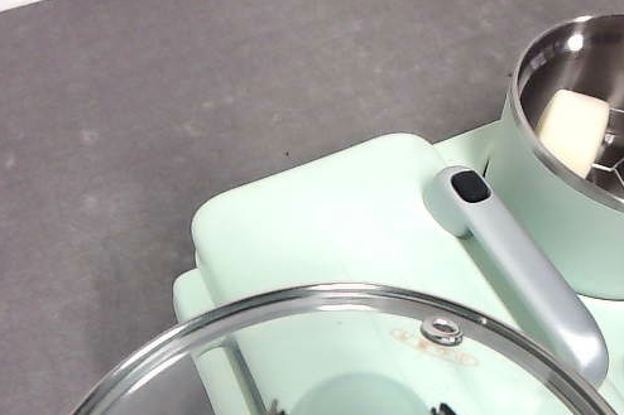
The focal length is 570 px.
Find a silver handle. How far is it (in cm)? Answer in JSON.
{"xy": [460, 198], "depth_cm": 30.6}
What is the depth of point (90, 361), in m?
0.386
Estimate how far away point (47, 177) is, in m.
0.460
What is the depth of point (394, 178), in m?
0.359
